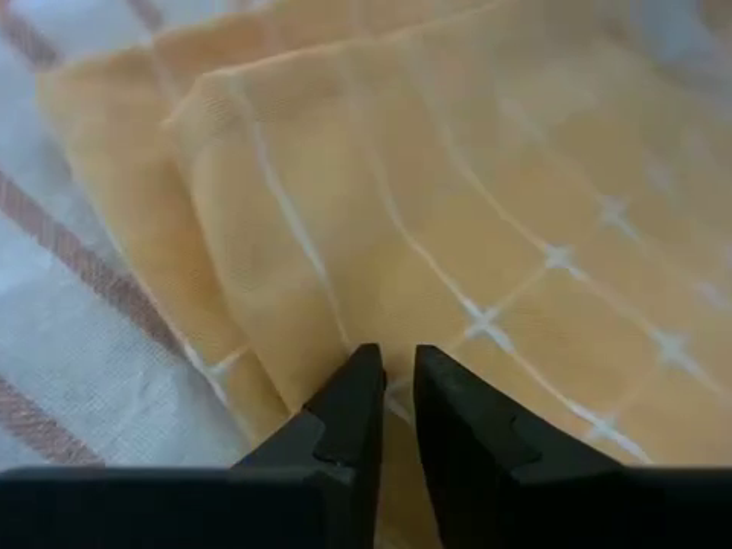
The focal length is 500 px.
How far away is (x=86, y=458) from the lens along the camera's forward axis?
0.10 m

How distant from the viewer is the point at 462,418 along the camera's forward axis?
0.07 metres

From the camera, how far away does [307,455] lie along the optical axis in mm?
60

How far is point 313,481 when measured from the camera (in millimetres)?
34

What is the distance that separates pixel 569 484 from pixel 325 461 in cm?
2.7

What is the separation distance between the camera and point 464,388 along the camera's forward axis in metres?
0.08

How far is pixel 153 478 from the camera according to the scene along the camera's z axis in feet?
0.11

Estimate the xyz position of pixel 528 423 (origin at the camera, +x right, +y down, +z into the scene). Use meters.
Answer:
(0.023, 0.021, 0.069)

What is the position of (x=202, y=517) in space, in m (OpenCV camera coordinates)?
(-0.012, 0.017, 0.035)

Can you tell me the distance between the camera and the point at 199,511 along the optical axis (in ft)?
0.11

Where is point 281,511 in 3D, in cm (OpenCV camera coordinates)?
(-0.6, 1.7, 3.5)

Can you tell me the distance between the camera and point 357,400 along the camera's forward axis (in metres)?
0.08

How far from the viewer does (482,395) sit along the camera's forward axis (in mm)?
79
